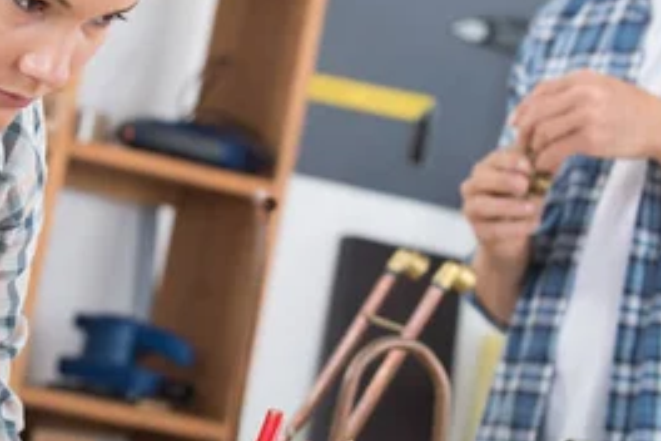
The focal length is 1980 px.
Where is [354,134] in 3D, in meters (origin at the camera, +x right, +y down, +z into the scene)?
(0.06, -0.20, 4.61)

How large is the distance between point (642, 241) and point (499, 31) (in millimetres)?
2022

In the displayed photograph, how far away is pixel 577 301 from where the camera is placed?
2819 millimetres

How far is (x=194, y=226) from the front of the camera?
4.43 metres

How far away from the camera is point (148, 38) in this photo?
14.5 ft

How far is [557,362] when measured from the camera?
111 inches

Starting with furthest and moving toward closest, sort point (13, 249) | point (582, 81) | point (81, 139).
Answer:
point (81, 139), point (582, 81), point (13, 249)

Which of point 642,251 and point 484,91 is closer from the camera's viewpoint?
point 642,251

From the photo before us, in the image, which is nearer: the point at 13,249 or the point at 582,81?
the point at 13,249

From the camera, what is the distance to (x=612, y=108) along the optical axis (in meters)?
2.53

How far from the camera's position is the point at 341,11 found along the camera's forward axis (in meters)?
4.59

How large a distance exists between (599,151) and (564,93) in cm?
9

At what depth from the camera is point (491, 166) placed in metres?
2.72

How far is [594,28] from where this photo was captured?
3027mm

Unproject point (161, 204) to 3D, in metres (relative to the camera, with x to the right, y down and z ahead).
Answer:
(-0.38, -0.04, 4.46)

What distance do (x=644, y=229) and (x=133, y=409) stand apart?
1562 millimetres

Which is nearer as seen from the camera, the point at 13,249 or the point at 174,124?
the point at 13,249

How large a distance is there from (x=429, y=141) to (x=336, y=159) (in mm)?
237

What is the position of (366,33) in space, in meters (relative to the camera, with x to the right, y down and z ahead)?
(0.08, -0.43, 4.62)

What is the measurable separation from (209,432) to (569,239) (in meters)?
1.47

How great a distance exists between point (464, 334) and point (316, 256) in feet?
1.26

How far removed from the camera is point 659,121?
2.54 meters

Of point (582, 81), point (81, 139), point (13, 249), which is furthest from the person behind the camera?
point (81, 139)
